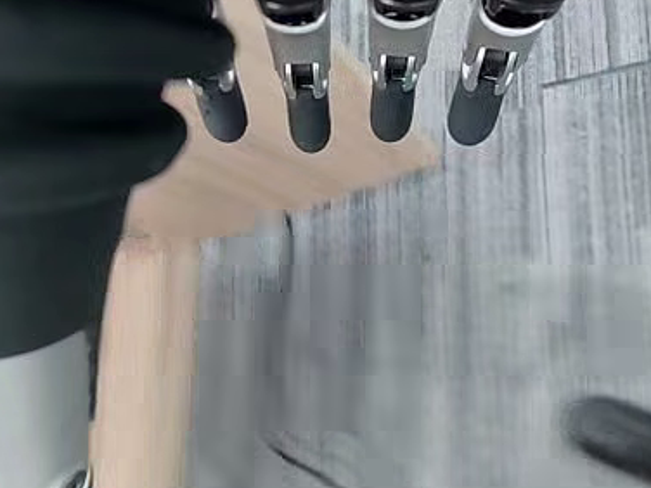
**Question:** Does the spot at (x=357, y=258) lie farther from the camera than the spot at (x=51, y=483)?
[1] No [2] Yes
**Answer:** [2]

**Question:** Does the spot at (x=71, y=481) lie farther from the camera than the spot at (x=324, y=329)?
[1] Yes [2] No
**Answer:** [2]

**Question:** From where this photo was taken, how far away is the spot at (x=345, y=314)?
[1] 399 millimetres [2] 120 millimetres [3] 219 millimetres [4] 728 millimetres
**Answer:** [4]

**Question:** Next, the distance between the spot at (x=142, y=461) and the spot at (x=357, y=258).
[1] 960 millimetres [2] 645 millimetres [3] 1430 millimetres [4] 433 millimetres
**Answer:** [4]

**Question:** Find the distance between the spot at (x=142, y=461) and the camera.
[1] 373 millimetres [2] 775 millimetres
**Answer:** [2]

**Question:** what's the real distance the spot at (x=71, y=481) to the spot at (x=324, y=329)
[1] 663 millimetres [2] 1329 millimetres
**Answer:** [1]

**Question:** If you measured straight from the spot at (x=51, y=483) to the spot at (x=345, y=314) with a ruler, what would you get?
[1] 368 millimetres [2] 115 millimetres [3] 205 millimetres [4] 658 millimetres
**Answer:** [4]

